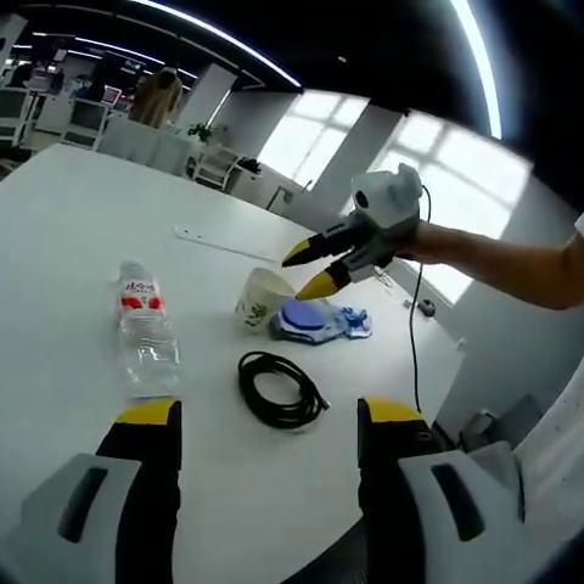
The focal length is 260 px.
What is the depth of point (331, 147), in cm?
325.7
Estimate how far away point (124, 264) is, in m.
0.286
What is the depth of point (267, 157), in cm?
426.8
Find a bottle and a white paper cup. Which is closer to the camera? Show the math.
Bottle: pixel (147, 341), depth ≈ 20.9 cm
White paper cup: pixel (267, 291), depth ≈ 34.1 cm
Depths: 20.9 < 34.1
Answer: bottle
